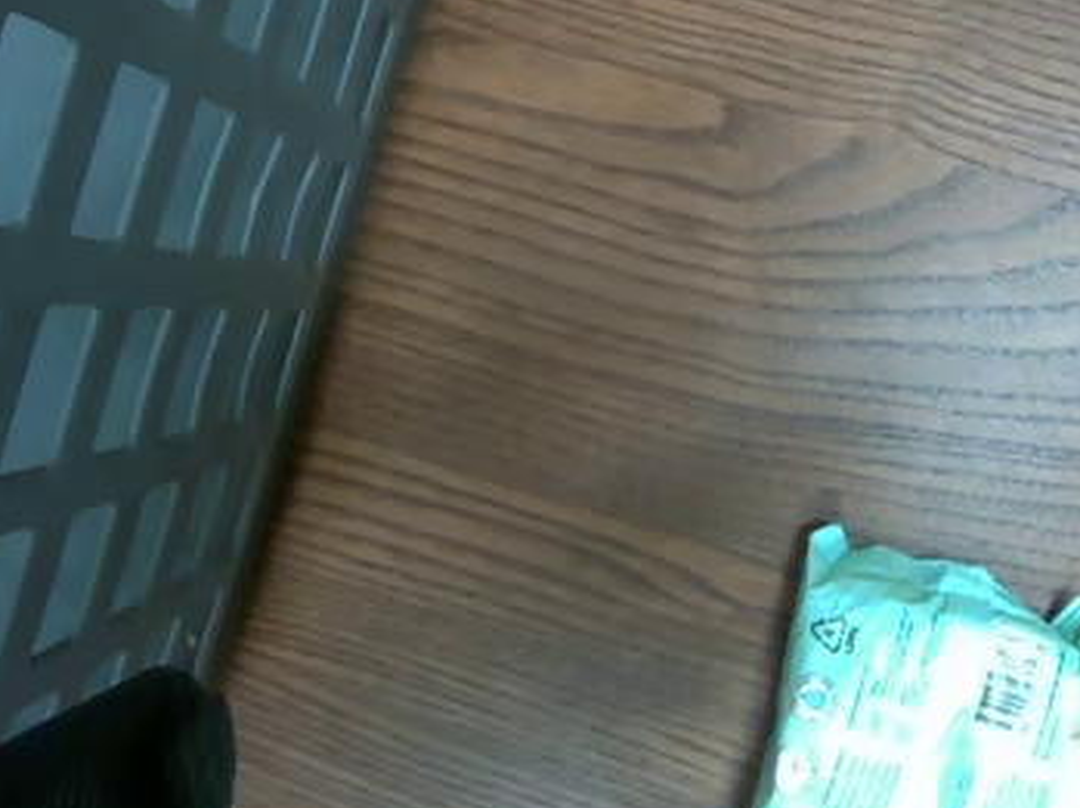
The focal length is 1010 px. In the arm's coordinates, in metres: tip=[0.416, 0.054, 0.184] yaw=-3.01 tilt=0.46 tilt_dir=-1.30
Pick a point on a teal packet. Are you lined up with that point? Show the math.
Teal packet: at (933, 682)
Spot straight below the gripper: (732, 495)
Error right in the image ≈ 0.053 m
Error up in the image ≈ -0.044 m
Image right, in the arm's axes = (cos(yaw), sin(yaw)) = (cos(-3.01), sin(-3.01)) = (-0.991, -0.131)
Image up, in the arm's axes = (-sin(yaw), cos(yaw)) = (0.131, -0.991)
Move = error right × image right + error up × image up = 0.053 × (-0.991, -0.131) + (-0.044) × (0.131, -0.991) = (-0.058, 0.037) m
Goal = tip + move = (0.416, 0.054) + (-0.058, 0.037) = (0.358, 0.091) m
Distance to move = √((-0.058)² + 0.037²) = 0.069 m
Lined up (within 0.02 m)? 0.069 ≥ 0.02, so no
